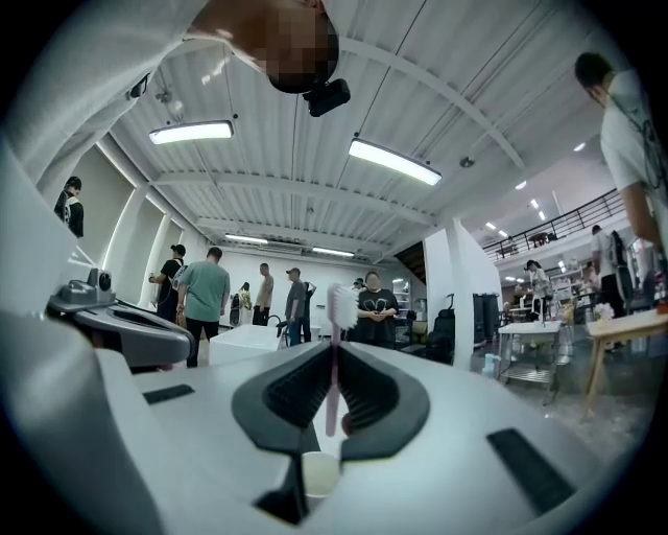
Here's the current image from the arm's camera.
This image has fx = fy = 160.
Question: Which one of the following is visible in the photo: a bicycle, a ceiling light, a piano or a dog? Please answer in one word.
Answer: Light

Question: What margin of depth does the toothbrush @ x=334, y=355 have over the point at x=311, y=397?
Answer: The range offset of the toothbrush @ x=334, y=355 beyond the point at x=311, y=397 is 0.021 meters.

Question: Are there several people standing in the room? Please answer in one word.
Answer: Yes

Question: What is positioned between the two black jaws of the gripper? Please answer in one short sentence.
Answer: A pale pink toothbrush is between the two black jaws of the gripper.

